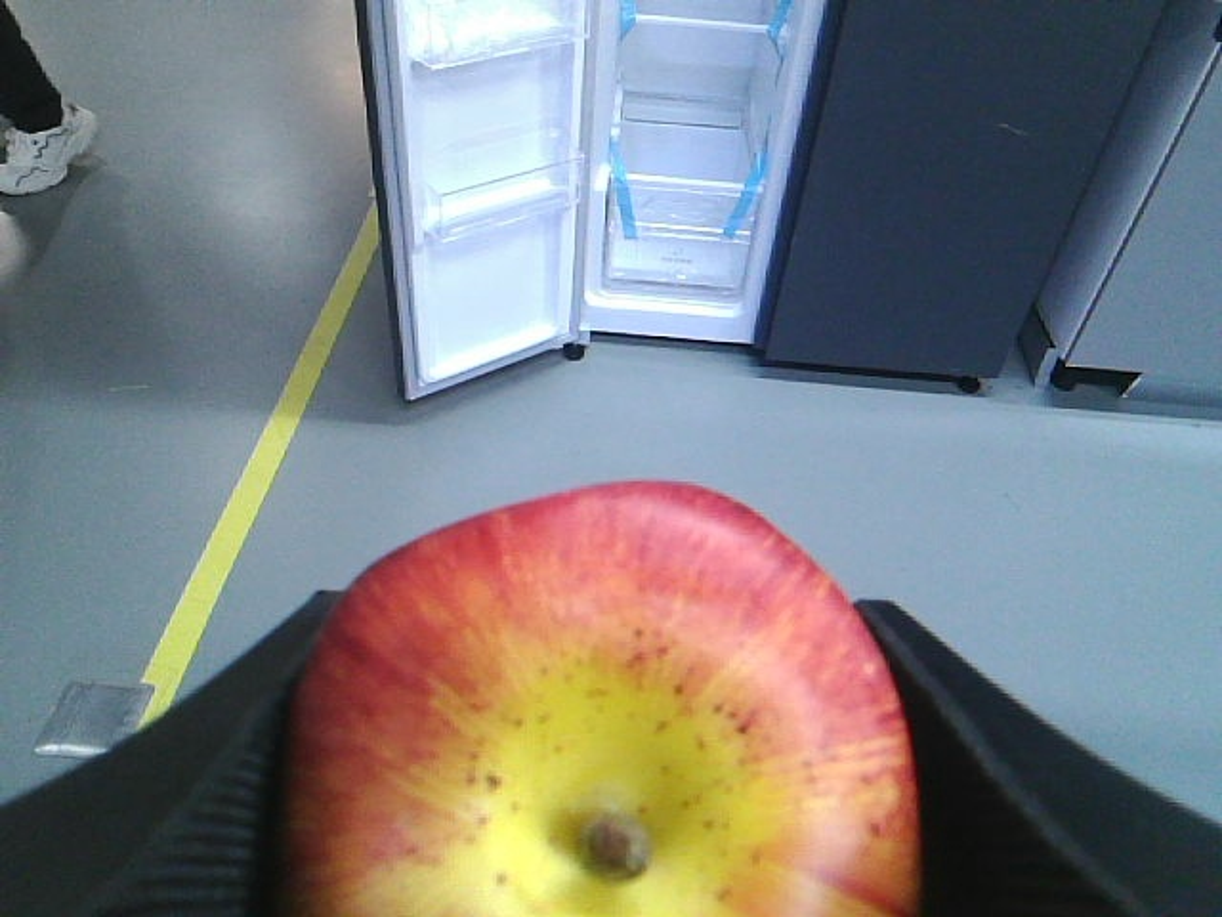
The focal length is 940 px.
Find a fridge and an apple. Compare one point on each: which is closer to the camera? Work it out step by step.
Fridge: at (583, 157), depth ~ 159.0 cm
Apple: at (596, 702), depth ~ 8.6 cm
Comparison: 8.6 < 159.0
Closer to the camera: apple
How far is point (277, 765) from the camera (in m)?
0.088
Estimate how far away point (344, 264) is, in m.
2.125
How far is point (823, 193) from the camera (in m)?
1.642
